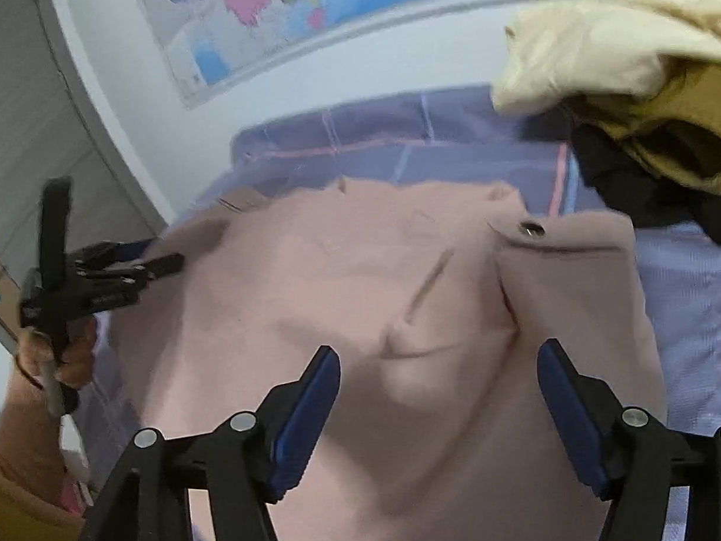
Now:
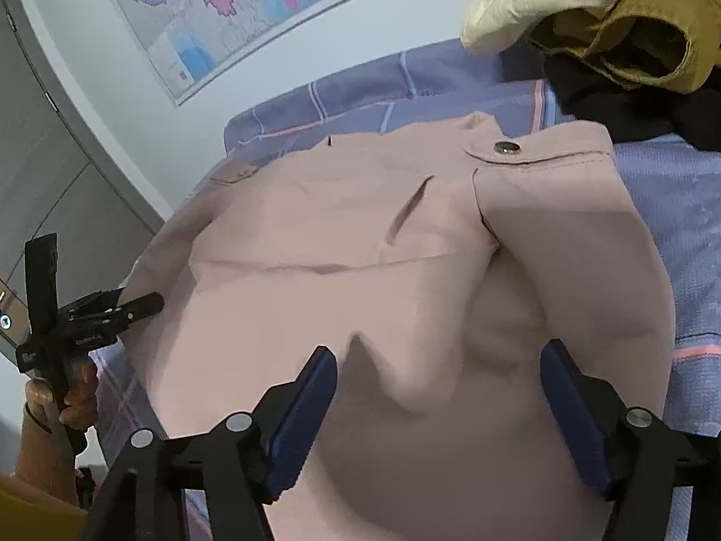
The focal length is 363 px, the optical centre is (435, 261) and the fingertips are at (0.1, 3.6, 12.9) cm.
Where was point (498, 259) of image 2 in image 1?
[515, 345]
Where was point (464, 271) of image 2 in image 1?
[482, 356]
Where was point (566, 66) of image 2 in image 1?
[596, 141]
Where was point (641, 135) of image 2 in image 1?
[662, 221]
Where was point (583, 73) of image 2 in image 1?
[612, 151]
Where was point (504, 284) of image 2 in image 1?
[517, 372]
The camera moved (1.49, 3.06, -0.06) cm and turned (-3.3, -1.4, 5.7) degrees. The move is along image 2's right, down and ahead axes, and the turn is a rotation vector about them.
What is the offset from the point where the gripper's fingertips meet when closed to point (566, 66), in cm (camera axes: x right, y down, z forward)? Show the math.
Same point in image 1: (596, 141)
Lens distortion: too large to triangulate
Depth by eye ≈ 23.4 cm
Right of the camera ≈ 10.0 cm
Down from the camera ≈ -14.8 cm
Offset = (right, down, depth) − fingertips = (10.0, -14.8, 23.4) − (0.1, 3.6, 12.9) = (9.9, -18.4, 10.5) cm
Between the fingers? no
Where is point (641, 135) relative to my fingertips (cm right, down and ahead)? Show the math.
Same point in image 1: (662, 221)
Lens distortion: too large to triangulate
Depth by eye ≈ 19.8 cm
Right of the camera ≈ 13.4 cm
Down from the camera ≈ -8.2 cm
Offset = (right, down, depth) − fingertips = (13.4, -8.2, 19.8) − (0.1, 3.6, 12.9) = (13.3, -11.8, 6.9) cm
Between the fingers? no
